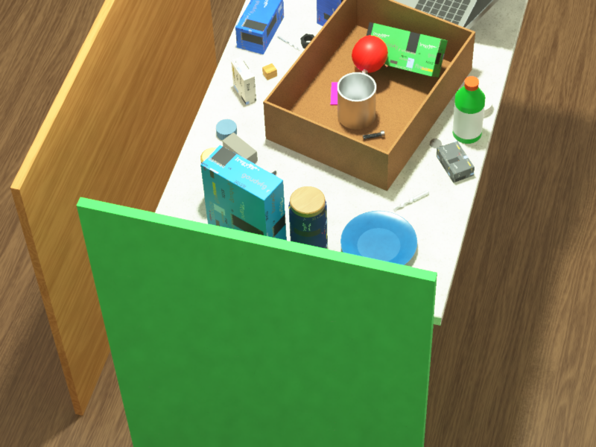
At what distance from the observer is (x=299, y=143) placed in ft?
10.536

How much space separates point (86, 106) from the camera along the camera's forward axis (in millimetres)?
3293

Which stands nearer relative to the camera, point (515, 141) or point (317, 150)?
point (317, 150)

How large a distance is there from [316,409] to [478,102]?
0.725 metres

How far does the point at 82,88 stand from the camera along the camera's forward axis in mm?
3246

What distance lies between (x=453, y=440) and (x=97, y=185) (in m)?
1.057

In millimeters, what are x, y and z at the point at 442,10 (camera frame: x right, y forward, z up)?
(335, 3471, 493)

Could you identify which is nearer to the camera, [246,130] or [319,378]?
[319,378]

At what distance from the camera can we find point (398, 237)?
3088mm

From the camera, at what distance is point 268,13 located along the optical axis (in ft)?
11.167

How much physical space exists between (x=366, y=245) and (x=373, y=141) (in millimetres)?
282

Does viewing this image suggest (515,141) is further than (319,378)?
Yes

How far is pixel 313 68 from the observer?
131.30 inches

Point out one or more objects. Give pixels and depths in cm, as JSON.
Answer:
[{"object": "jar", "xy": [308, 217], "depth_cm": 295.6}]

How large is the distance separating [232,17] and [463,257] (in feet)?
3.653

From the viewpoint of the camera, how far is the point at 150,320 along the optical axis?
2940 millimetres

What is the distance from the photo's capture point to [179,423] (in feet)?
10.652

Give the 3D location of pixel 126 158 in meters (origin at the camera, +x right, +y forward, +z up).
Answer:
(-0.417, 3.644, 0.158)
